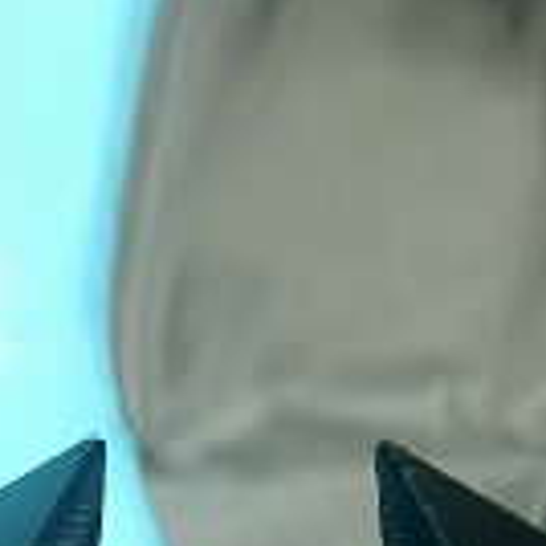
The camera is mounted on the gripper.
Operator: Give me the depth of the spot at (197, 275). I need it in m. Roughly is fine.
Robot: Somewhere near 0.26 metres.
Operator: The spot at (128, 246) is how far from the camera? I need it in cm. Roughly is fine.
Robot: It's roughly 25 centimetres from the lens.
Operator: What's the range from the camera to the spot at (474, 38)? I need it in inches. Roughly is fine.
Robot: Looks like 10 inches.
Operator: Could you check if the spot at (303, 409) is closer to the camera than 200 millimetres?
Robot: no
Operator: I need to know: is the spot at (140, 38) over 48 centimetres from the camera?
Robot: no
